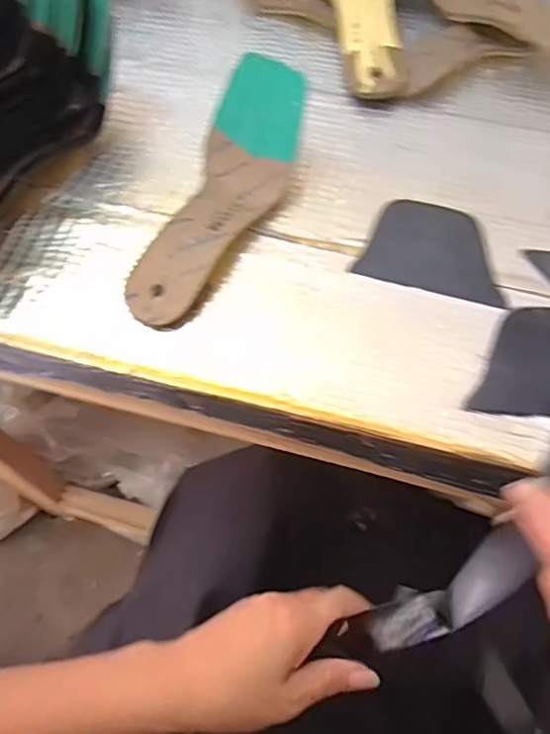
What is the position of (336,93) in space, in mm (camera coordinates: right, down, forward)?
(58, -259, 539)

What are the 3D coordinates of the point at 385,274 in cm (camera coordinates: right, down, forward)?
(8.6, -7.2, 44.4)

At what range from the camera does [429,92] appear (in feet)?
1.733

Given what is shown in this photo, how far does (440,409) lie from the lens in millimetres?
395

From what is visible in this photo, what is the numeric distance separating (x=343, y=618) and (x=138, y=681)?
12.8cm

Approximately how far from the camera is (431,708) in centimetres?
40.8

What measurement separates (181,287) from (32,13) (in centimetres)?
24.1

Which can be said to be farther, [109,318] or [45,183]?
[45,183]

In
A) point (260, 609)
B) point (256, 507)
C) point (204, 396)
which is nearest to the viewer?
point (260, 609)

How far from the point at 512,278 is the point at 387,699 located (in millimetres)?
332

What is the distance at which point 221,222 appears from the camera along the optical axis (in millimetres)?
454

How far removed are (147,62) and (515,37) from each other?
357 mm

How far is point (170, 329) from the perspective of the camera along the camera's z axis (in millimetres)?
427

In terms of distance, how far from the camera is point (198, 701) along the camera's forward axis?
32.2 cm

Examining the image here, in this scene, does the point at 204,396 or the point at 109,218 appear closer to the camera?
the point at 204,396

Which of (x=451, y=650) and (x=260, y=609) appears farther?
(x=451, y=650)

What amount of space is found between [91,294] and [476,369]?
0.289 metres

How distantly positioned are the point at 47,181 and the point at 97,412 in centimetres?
53.7

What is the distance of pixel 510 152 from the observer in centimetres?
48.7

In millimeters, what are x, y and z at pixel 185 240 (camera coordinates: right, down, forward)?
(-69, -97, 440)

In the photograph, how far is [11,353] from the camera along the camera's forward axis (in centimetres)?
42.9

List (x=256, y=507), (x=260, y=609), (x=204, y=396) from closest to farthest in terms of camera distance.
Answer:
1. (x=260, y=609)
2. (x=204, y=396)
3. (x=256, y=507)

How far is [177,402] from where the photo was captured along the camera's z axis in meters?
0.420
